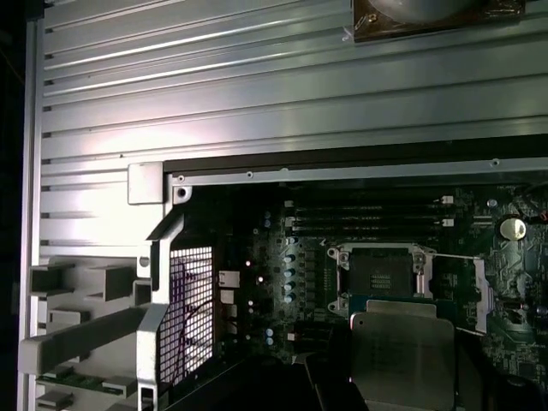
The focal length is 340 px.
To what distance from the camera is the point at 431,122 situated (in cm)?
29.9

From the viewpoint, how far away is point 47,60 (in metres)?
0.45

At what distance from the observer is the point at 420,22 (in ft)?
1.01

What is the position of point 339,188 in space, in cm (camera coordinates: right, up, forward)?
(6.2, 2.2, 31.6)

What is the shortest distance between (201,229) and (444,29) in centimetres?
28.1

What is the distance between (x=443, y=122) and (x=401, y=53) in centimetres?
7.7

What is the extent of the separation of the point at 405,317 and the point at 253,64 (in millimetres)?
317

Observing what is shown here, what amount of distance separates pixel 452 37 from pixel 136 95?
1.115 feet

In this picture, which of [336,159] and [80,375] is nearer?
[336,159]

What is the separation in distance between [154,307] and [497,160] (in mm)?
223

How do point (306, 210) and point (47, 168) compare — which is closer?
point (306, 210)

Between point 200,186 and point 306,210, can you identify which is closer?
point 200,186

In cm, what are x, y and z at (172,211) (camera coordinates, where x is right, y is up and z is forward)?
(-6.7, 0.1, 22.7)

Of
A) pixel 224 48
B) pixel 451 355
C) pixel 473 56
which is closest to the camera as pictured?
pixel 451 355

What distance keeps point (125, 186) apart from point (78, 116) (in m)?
0.12

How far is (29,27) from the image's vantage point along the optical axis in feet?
1.52

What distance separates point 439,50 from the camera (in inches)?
11.94

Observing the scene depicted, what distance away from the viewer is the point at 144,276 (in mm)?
241

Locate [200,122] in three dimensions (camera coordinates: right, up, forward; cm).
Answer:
(-8.0, 9.9, 37.7)

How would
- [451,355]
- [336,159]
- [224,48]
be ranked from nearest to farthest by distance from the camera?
[451,355] → [336,159] → [224,48]

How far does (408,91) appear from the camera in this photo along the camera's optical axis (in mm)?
310

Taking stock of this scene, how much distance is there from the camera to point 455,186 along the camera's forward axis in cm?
28.4

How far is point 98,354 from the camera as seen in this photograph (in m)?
0.40
